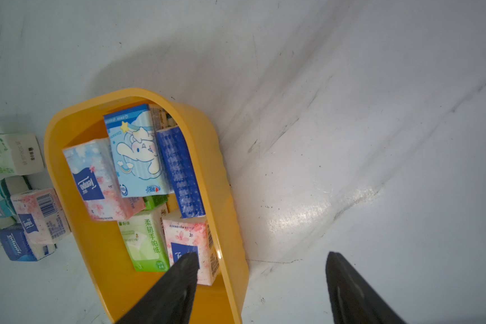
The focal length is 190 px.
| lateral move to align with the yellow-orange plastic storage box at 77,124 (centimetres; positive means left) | 17.1 |
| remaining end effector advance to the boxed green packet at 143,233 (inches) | 3.6 |
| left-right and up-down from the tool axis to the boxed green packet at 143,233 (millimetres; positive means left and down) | 137, 82 |
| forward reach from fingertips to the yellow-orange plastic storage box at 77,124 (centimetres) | 10.3 |
